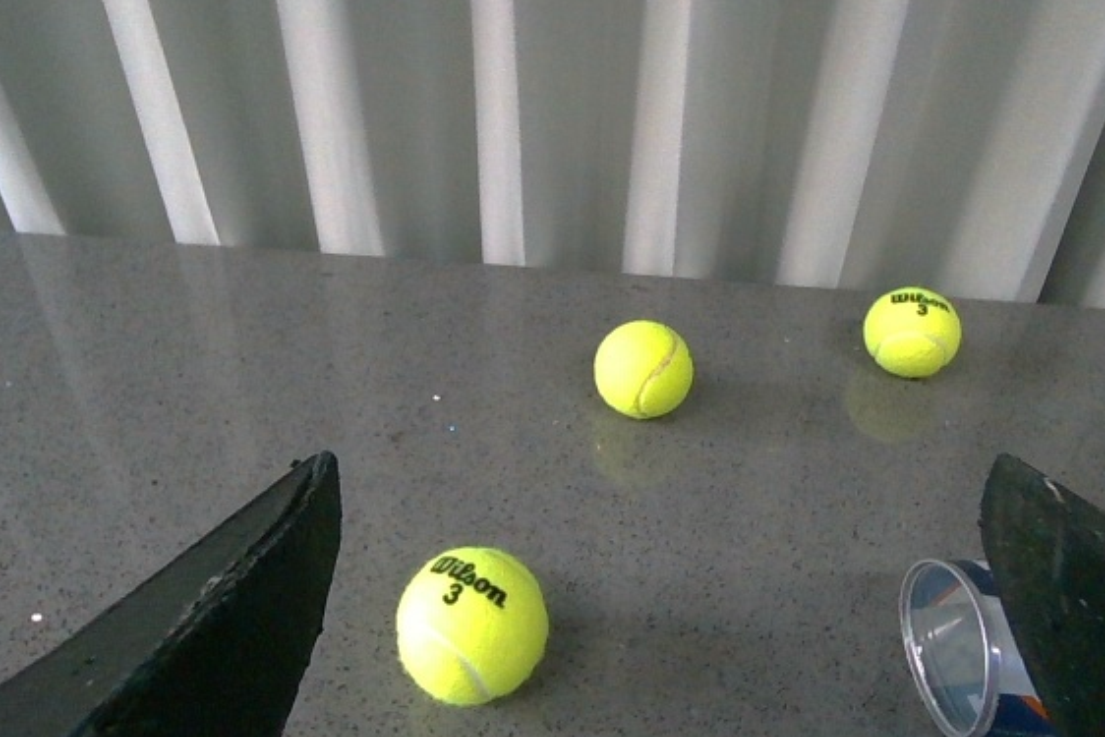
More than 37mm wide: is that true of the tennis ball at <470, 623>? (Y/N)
Y
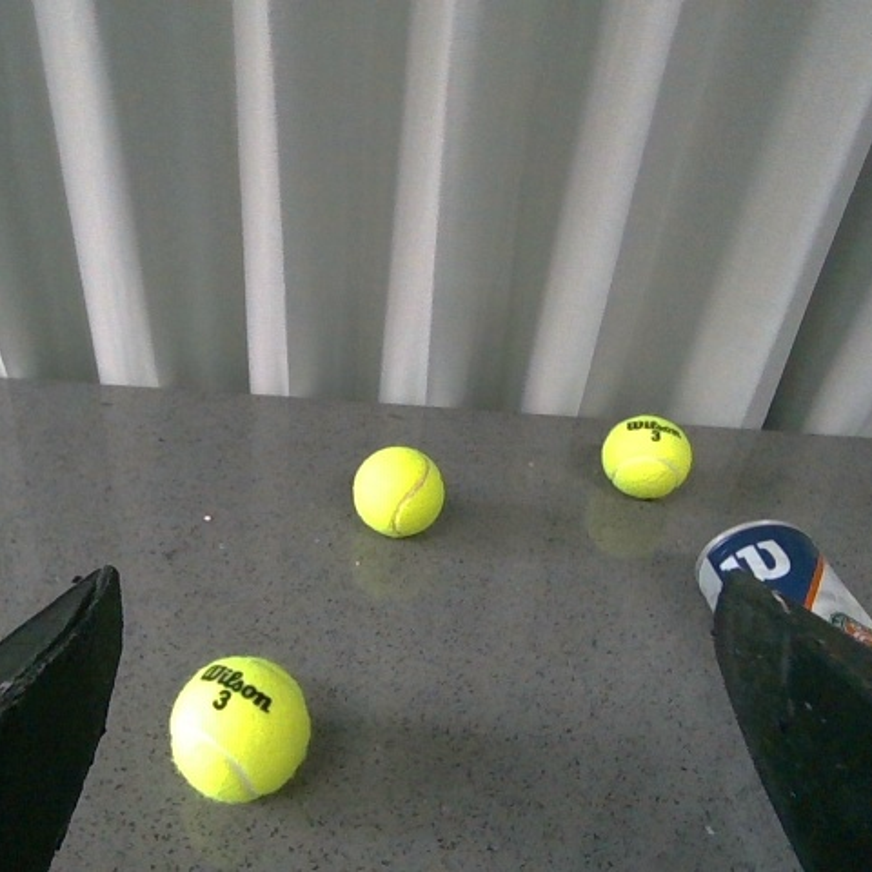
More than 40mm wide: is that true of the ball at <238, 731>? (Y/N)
Y
